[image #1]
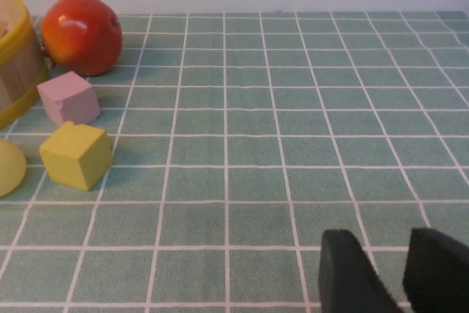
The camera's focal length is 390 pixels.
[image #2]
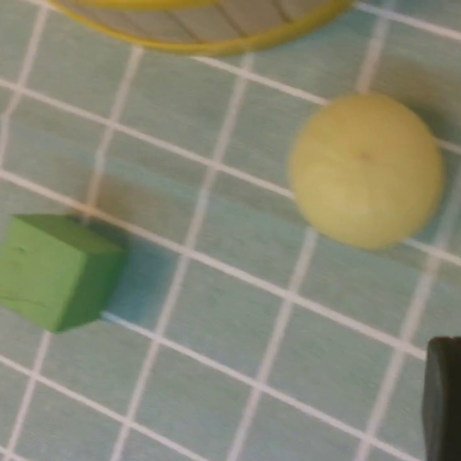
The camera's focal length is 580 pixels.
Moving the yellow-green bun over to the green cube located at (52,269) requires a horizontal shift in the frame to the left.
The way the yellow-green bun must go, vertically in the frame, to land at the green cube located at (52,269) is down.
